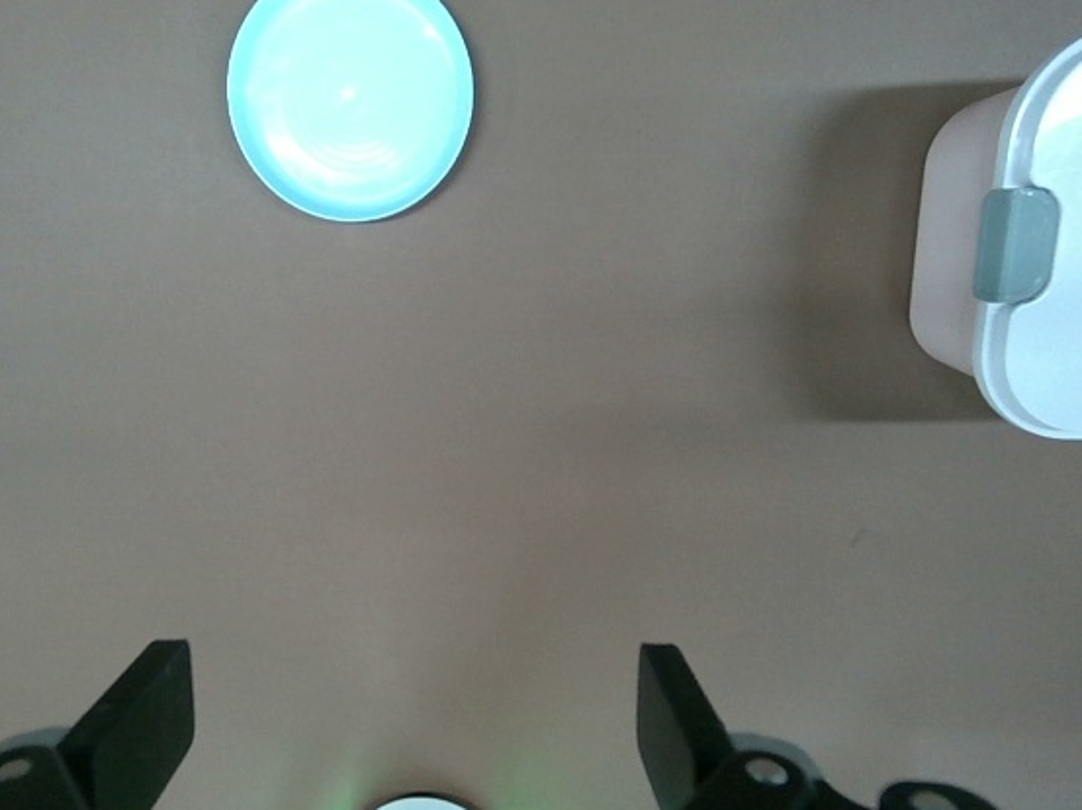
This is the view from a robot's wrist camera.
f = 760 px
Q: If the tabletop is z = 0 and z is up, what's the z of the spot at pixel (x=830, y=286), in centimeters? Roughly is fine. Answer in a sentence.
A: Relative to the tabletop, the height of the spot at pixel (x=830, y=286) is 0 cm.
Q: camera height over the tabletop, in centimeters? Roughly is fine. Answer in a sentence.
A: The camera is 61 cm above the tabletop.
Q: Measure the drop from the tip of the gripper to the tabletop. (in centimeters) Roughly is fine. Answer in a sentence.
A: To bring its tips level with the tabletop, the hand must descend 47 cm.
